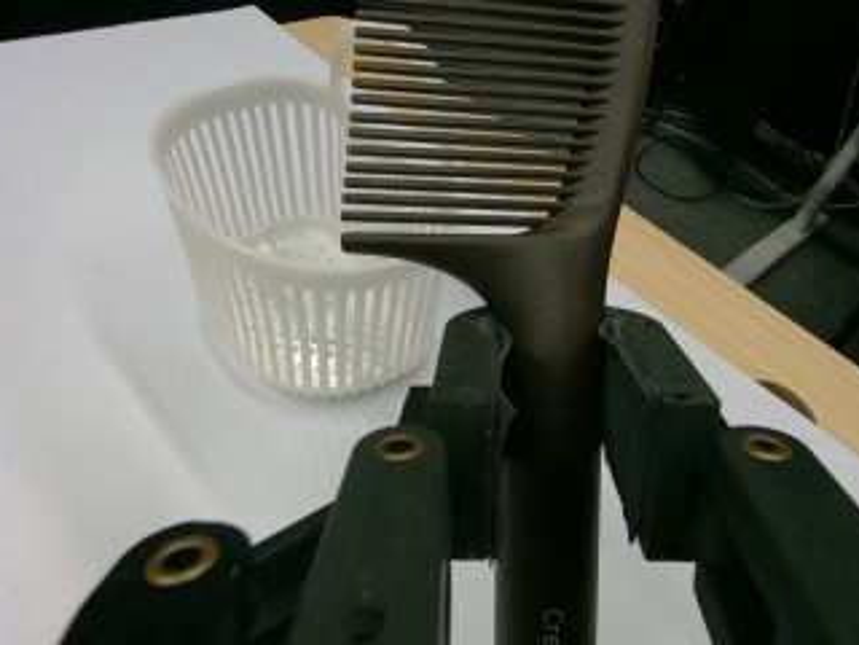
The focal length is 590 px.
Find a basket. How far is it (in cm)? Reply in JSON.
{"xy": [318, 313], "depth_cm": 21.8}
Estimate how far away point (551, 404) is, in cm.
9.0
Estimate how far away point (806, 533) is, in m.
0.055
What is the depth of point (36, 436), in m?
0.240
